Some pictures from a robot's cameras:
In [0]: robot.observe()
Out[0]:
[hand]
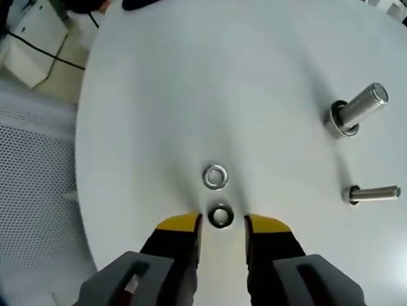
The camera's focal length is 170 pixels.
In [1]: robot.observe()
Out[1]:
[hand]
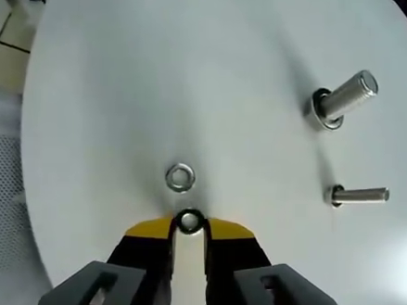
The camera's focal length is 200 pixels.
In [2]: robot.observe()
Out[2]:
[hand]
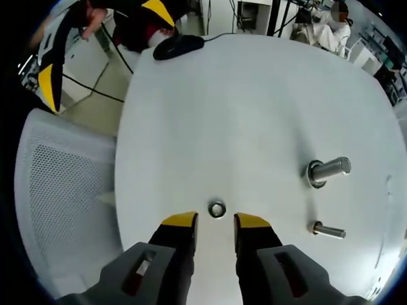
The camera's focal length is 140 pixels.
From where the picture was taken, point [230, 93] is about 18.5 cm away.
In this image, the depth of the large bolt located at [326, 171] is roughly 9.7 cm.
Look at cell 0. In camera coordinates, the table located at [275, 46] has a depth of 15.5 cm.
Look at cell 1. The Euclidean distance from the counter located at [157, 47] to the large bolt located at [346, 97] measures 15.0 cm.
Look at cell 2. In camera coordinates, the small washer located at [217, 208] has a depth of 14.1 cm.
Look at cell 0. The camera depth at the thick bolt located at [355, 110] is 9.2 cm.
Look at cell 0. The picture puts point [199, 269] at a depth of 11.6 cm.
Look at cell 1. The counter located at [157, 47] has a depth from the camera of 14.4 cm.
